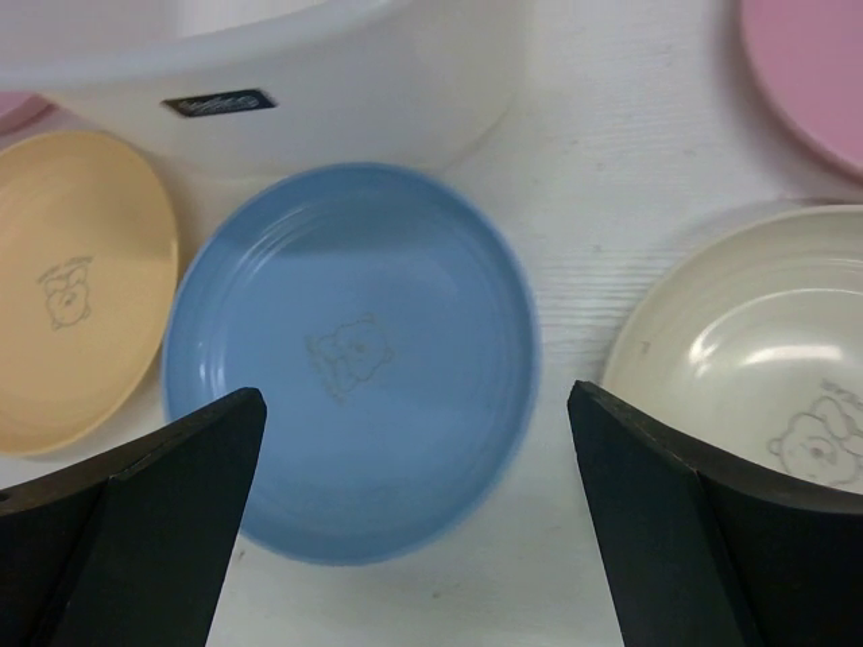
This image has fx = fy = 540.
1. How should I move, left or right, to get my gripper in line with the cream plate @ x=88, y=228?
Left.
2. In this image, is the blue plate @ x=358, y=295 less than 40cm from the tips of the fingers? Return a boolean.
True
3. the depth at the cream plate @ x=88, y=228?
34.0cm.
4. How far left or right should I steer the arm to line up with the pink plate @ x=804, y=43?
18.8cm to the right.
5. Please estimate how far the pink plate @ x=804, y=43 lies ahead of the gripper tips along its pointing axis.
19.2cm.
